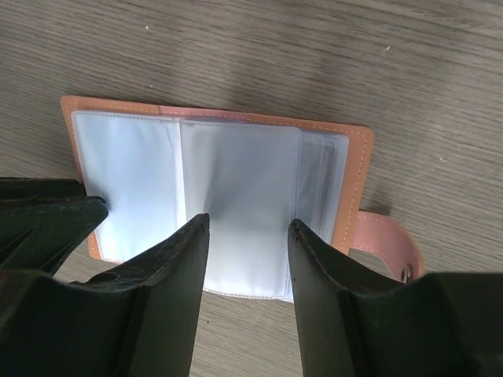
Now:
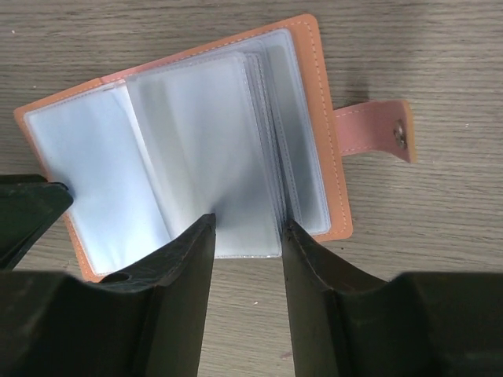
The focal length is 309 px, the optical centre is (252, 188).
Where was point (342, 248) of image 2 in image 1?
hidden
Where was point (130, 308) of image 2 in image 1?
on the gripper
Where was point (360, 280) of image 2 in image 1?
on the gripper
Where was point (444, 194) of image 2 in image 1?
out of view
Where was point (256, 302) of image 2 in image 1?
hidden
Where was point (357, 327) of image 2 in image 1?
on the gripper
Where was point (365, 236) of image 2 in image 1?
hidden
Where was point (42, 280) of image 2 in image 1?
on the gripper
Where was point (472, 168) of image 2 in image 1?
out of view
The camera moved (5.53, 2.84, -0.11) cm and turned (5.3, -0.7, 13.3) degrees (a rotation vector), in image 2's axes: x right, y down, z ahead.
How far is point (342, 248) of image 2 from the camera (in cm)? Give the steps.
In image 1: hidden, so can't triangulate
Estimated depth ≈ 16.0 cm
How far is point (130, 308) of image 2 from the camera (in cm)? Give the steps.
In image 1: it moves with the camera, so can't triangulate
Estimated depth ≈ 4.8 cm
